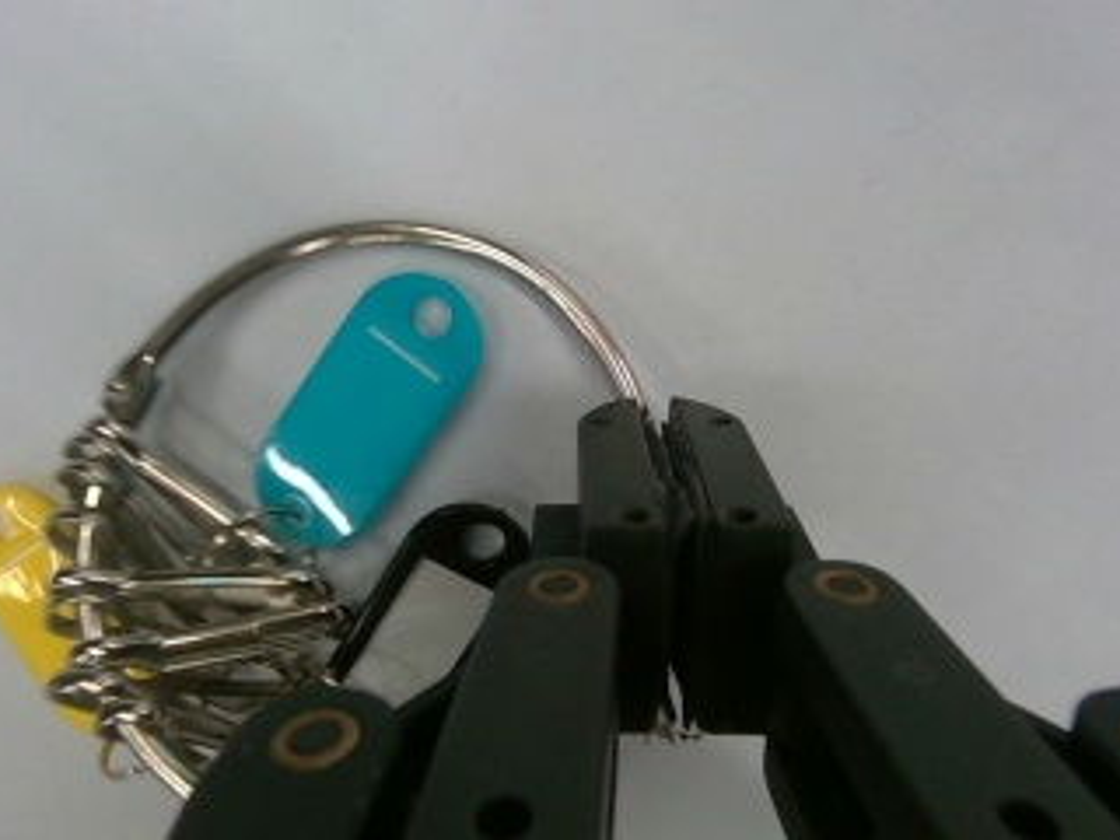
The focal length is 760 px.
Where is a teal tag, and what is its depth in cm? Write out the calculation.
Pixel: (372, 411)
Endpoints: (288, 531), (453, 284)
Span in pixels = sqrt((453 - 288)^2 + (531 - 284)^2) = 297 px
Actual span ≈ 4.6 cm
Depth = focal length * actual span / span in pixels = 760 * 4.6 / 297 = 11.8 cm
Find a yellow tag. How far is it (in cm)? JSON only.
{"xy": [8, 561], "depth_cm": 12.2}
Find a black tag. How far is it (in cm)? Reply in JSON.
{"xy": [435, 568], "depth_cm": 9.6}
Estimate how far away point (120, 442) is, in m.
0.120
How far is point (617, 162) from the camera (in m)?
0.116
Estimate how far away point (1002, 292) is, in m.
0.116
